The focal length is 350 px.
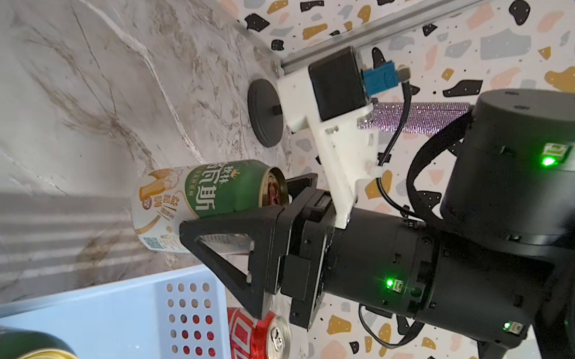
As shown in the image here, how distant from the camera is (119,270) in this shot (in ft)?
0.99

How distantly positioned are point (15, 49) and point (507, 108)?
31.6 centimetres

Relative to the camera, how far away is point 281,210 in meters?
0.20

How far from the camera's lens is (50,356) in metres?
0.13

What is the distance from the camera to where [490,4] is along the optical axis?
2.317ft

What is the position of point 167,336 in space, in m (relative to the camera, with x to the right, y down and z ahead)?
(-0.123, 0.150, 0.325)

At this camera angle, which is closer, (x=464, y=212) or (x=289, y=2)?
(x=464, y=212)

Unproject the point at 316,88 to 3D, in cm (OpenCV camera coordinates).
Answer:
(1.3, -4.5, 20.5)

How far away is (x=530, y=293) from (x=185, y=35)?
1.409 ft

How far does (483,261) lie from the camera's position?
0.20 metres

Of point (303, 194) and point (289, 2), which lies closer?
point (303, 194)

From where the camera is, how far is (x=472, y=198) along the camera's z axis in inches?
7.41

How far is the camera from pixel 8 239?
21.8 centimetres

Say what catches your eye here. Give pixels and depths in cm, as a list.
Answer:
- dark green-and-white aluminium can (207,191): 23.2 cm

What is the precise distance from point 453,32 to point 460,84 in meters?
0.09

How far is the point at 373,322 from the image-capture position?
0.74m

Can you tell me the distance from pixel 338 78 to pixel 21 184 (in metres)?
0.23

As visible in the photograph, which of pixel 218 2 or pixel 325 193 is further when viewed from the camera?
pixel 218 2
